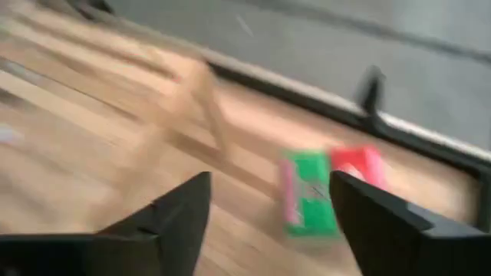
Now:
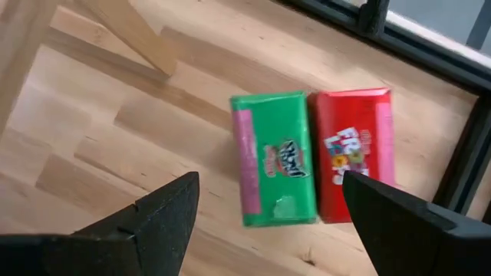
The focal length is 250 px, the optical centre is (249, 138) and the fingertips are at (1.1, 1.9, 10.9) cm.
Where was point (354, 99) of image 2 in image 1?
[352, 153]
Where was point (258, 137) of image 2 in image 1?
[300, 178]
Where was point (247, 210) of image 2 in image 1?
[292, 224]
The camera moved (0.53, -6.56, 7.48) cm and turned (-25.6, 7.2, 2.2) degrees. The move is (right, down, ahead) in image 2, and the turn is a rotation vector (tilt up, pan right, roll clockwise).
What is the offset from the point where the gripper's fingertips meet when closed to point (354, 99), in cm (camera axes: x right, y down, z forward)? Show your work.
In image 1: (352, 153)
Lens distortion: small
Without the rotation = (352, 153) rotated by (25.6, -7.2, -2.2) degrees = (321, 34)
Disparity in y = 34 - 99 = -65 px
Pixels from centre = 34 - 138 = -104 px
Depth = (focal length * move down - pixels from centre * move ahead) / disparity = (250 * (-6.56) - (-104) * 7.48) / (-65) = (-1640 - (-777.92)) / (-65) = -862.08 / (-65) = 13.3 cm
Right of the camera = (x - centre x) * depth / focal length = (354 - 249) * 13.3 / 250 = 5.6 cm
Down from the camera = (y - centre y) * depth / focal length = (99 - 138) * 13.3 / 250 = -2.1 cm
Offset = (right, down, depth) - fingertips = (5.6, -2.1, 13.3) - (1.1, 1.9, 10.9) = (4.5, -4.0, 2.4) cm
Between the fingers? no
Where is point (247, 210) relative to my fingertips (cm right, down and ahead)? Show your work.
In image 1: (292, 224)
Lens distortion: small
Without the rotation = (292, 224) rotated by (25.6, -7.2, -2.2) degrees = (259, 108)
Disparity in y = 108 - 210 = -102 px
Pixels from centre = 108 - 138 = -30 px
Depth = (focal length * move down - pixels from centre * move ahead) / disparity = (250 * (-6.56) - (-30) * 7.48) / (-102) = (-1640 - (-224.4)) / (-102) = -1415.6 / (-102) = 13.9 cm
Right of the camera = (x - centre x) * depth / focal length = (247 - 249) * 13.9 / 250 = -0.1 cm
Down from the camera = (y - centre y) * depth / focal length = (210 - 138) * 13.9 / 250 = 4.0 cm
Offset = (right, down, depth) - fingertips = (-0.1, 4.0, 13.9) - (1.1, 1.9, 10.9) = (-1.2, 2.1, 3.0) cm
Between the fingers? no
